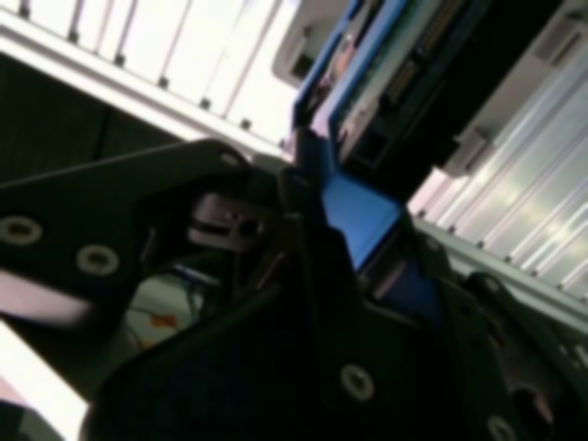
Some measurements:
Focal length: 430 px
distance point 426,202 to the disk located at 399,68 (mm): 329
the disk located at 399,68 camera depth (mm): 122
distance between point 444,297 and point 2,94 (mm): 1492
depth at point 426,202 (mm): 432
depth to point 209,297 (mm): 1315
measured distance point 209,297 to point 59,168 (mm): 624
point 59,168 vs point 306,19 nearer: point 306,19
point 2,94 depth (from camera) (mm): 1247
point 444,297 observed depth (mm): 96
